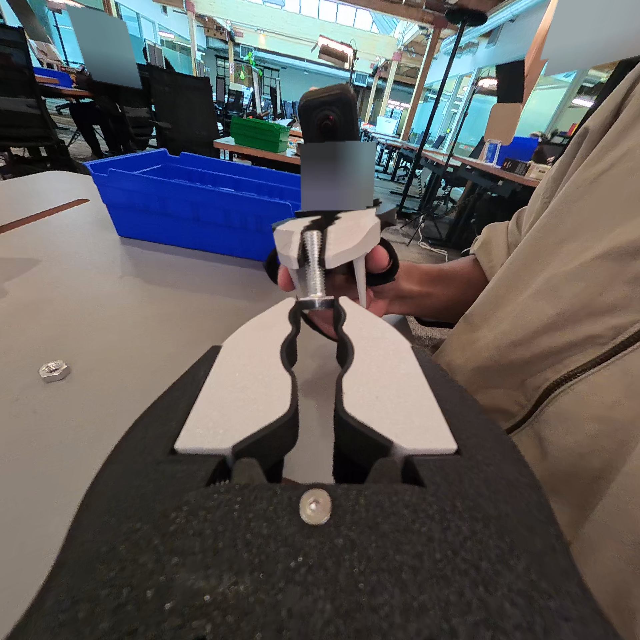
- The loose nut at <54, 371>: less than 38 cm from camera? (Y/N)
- Y
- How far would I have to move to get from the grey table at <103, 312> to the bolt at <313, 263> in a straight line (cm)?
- 28.0 cm
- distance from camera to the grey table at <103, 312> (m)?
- 0.290 m
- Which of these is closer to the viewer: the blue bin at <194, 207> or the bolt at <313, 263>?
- the bolt
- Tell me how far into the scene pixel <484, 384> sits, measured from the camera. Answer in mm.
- 286 mm
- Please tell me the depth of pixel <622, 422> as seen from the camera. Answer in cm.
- 18.7 cm
